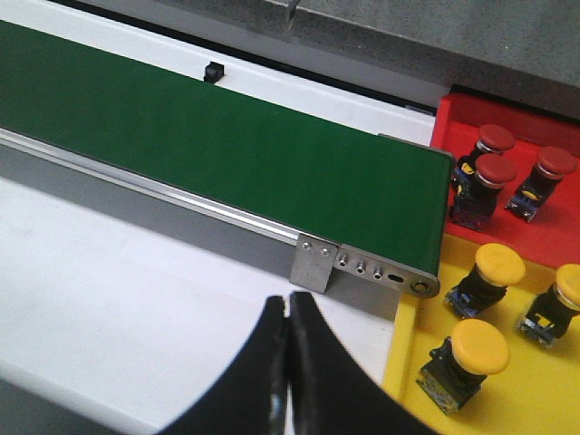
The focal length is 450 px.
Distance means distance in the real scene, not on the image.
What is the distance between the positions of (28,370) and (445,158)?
393 mm

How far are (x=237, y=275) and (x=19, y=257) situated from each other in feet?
0.620

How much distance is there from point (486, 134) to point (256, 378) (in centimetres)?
44.0

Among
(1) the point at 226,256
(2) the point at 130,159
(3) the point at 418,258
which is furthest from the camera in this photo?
(1) the point at 226,256

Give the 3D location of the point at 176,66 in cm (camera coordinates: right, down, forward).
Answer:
(-15.2, -19.3, 61.7)

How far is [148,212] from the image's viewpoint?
17.23 inches

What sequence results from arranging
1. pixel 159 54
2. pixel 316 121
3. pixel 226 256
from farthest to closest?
pixel 159 54
pixel 316 121
pixel 226 256

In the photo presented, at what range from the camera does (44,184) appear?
45.0 centimetres

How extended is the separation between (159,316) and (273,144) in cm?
18.2

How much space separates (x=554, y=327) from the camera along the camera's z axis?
0.356 meters

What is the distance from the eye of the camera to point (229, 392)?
0.071m

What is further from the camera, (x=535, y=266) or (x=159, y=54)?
(x=159, y=54)

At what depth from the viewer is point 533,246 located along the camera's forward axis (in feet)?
1.497

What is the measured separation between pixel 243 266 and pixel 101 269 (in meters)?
0.122

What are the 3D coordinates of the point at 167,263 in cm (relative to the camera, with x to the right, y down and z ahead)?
(-10.7, 5.0, 40.0)

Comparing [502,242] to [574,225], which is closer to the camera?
[502,242]

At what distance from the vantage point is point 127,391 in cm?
32.5

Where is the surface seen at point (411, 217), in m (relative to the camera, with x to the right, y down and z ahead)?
(0.104, 0.008, 0.374)

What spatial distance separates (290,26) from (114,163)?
320mm

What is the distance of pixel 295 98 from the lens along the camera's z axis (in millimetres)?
599

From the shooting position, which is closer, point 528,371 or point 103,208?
point 528,371

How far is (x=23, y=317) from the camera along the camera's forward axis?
35.4cm

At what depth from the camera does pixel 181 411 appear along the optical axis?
0.320m
